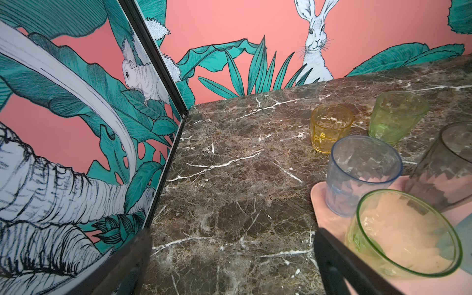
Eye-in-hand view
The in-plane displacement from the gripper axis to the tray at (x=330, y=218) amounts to 19 centimeters to the right and 18 centimeters down.
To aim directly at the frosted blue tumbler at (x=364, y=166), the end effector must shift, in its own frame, down.
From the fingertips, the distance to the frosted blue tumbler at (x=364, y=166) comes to 28 centimeters.
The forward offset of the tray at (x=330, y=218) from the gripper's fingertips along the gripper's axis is 16 centimeters.
